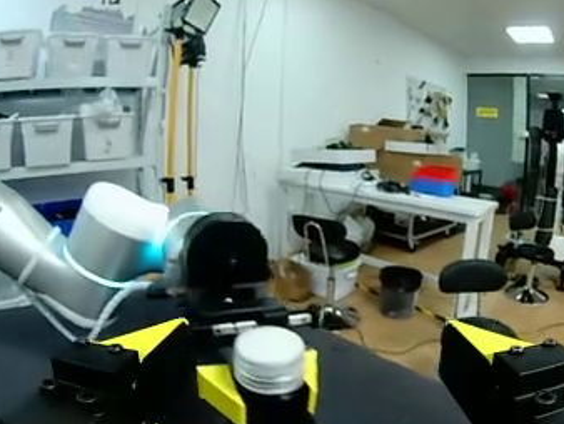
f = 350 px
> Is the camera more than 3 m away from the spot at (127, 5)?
Nope
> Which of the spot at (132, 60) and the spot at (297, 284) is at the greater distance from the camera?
The spot at (297, 284)
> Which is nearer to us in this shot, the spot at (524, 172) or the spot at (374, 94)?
The spot at (374, 94)
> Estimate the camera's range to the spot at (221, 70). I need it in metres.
2.36 m
